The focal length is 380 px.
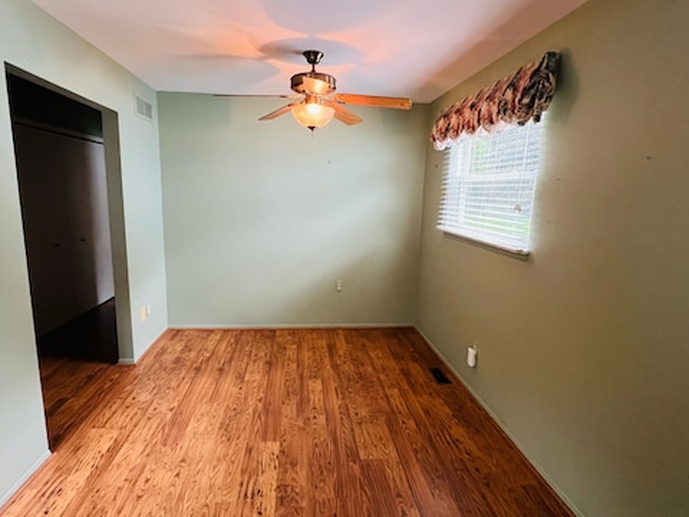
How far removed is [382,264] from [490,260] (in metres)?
1.62

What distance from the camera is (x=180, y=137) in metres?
3.65

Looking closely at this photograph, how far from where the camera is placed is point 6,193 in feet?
5.60

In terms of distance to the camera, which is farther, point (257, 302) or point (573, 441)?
point (257, 302)

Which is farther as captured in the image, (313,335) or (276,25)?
(313,335)

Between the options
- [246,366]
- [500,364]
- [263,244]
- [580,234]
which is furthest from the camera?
[263,244]

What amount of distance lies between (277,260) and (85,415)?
6.97 ft

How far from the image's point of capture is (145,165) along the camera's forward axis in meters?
3.35

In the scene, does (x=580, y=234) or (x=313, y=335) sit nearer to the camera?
(x=580, y=234)

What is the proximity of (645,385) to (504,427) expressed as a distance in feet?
3.80

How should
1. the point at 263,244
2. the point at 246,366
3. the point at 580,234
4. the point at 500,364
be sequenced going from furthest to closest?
the point at 263,244 > the point at 246,366 > the point at 500,364 > the point at 580,234

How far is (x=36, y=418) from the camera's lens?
1947mm

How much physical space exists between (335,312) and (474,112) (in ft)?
8.06

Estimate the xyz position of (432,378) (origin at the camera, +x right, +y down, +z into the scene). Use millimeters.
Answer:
(717, 984, 3145)

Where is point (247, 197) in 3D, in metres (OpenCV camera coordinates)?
(-1.00, -0.63, 3.85)

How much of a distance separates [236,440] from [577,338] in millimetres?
1951

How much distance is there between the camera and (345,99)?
244cm

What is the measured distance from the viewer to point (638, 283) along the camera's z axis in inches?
59.3

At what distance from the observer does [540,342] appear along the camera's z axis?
212 cm

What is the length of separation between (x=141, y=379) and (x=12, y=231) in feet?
5.24

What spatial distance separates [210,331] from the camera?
13.1 ft

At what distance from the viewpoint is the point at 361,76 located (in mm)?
3033

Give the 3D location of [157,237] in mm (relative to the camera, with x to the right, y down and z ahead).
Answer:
(-1839, -203, 3636)
